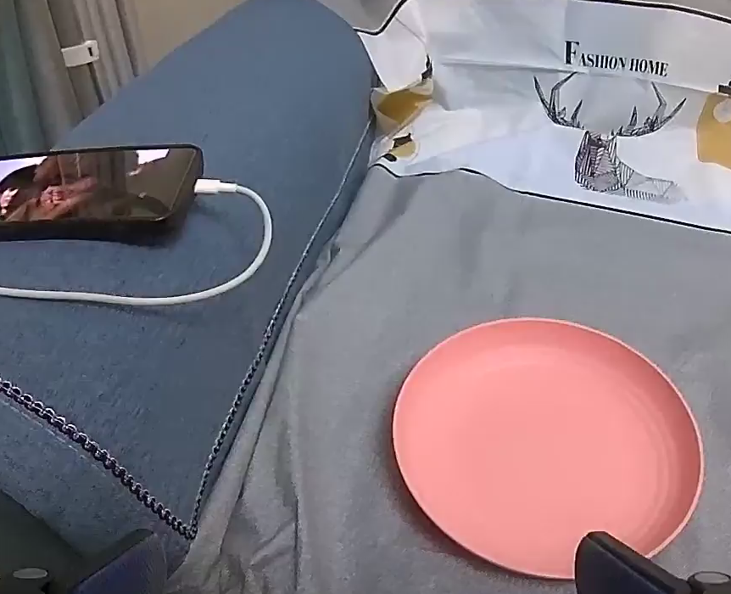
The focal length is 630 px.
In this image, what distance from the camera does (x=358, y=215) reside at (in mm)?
566

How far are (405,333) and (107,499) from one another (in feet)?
0.848

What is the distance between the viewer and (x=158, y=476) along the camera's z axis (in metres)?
0.277

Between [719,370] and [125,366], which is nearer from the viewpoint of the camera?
[125,366]

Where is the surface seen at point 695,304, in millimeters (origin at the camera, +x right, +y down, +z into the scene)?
(276, -1, 479)

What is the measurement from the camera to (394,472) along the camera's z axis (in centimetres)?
36.2

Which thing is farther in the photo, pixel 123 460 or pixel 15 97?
pixel 15 97

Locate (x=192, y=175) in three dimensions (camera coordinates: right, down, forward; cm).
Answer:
(-9.4, -6.8, 33.1)

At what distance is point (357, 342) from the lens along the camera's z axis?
1.448 ft

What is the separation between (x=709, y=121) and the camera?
63.8 cm

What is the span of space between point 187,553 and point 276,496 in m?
0.067

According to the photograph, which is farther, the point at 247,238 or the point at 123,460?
the point at 247,238

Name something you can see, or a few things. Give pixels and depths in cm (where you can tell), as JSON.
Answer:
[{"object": "white charging cable", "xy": [265, 228]}, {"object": "phone", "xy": [69, 195], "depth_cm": 31.6}, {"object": "blue cushion", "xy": [120, 344], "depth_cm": 27.7}]

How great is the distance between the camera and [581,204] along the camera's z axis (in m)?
0.589

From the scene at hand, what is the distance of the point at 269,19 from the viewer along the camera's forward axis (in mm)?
582

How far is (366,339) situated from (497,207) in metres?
0.211

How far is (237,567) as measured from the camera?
30.8cm

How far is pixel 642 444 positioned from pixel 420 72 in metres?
0.433
